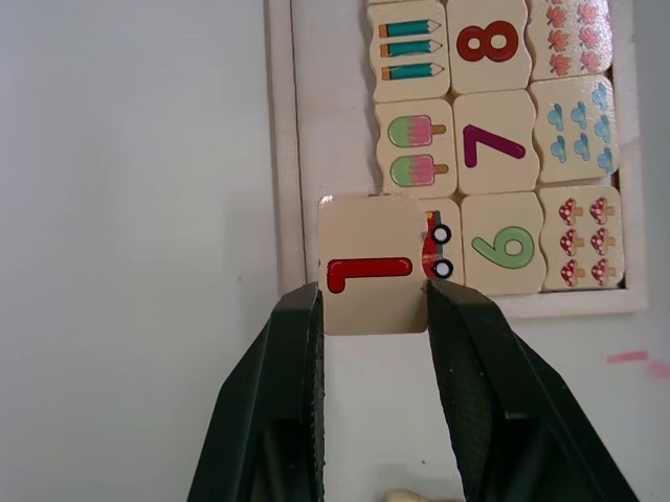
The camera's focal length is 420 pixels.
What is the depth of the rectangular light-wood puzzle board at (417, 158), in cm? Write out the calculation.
Real span ~ 13.0 cm
Edges: (277, 158), (640, 158)
Span in pixels = 640 - 277 = 363 px
Depth = focal length * real span / span in pixels = 420 * 13.0 / 363 = 15.0 cm
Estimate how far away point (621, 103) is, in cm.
14.4
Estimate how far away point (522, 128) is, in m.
0.14
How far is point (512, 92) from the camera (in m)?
0.14
